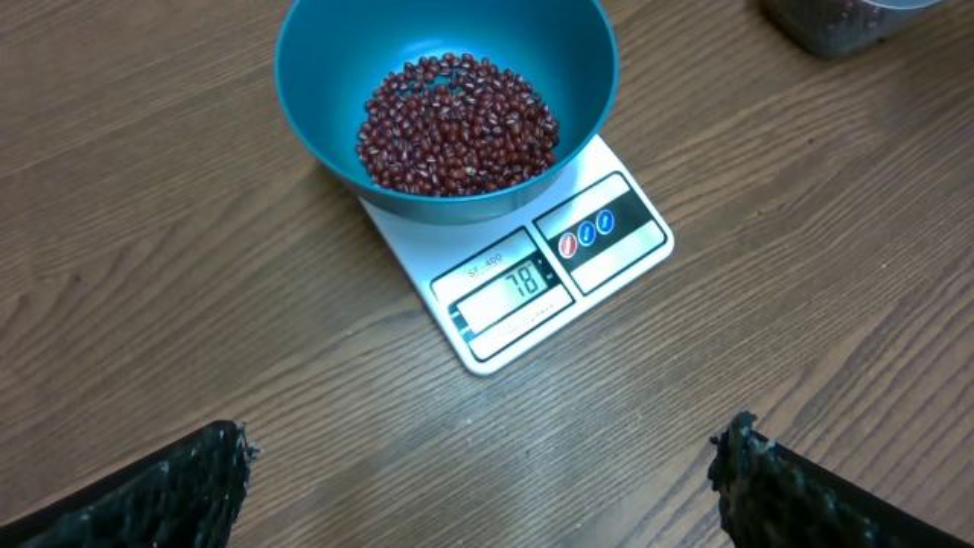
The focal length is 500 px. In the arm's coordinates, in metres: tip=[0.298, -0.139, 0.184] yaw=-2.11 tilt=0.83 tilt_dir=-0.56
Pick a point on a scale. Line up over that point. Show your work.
Scale: at (512, 273)
Where the gripper would land: (476, 461)
Offset right in the picture ~ 0.019 m
Offset up in the picture ~ 0.105 m
Picture right, in the arm's axes = (cos(yaw), sin(yaw)) = (cos(-2.11), sin(-2.11)) = (-0.513, -0.858)
Picture up, in the arm's axes = (-sin(yaw), cos(yaw)) = (0.858, -0.513)
Move = offset right * picture right + offset up * picture up = 0.019 * (-0.513, -0.858) + 0.105 * (0.858, -0.513) = (0.080, -0.070) m
Goal = tip + move = (0.298, -0.139) + (0.080, -0.070) = (0.378, -0.209) m
Length of the move = sqrt(0.080**2 + (-0.070)**2) = 0.106 m
Lined up before moving (within 0.02 m)? 0.106 >= 0.02, so no
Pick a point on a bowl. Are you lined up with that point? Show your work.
Bowl: at (350, 40)
Where the gripper would land: (476, 461)
Offset right in the picture ~ -0.078 m
Offset up in the picture ~ 0.225 m
Picture right, in the arm's axes = (cos(yaw), sin(yaw)) = (cos(-2.11), sin(-2.11)) = (-0.513, -0.858)
Picture up, in the arm's axes = (-sin(yaw), cos(yaw)) = (0.858, -0.513)
Move = offset right * picture right + offset up * picture up = -0.078 * (-0.513, -0.858) + 0.225 * (0.858, -0.513) = (0.233, -0.049) m
Goal = tip + move = (0.298, -0.139) + (0.233, -0.049) = (0.531, -0.188) m
Length of the move = sqrt(0.233**2 + (-0.049)**2) = 0.238 m
Lined up (within 0.02 m)? 0.238 >= 0.02, so no
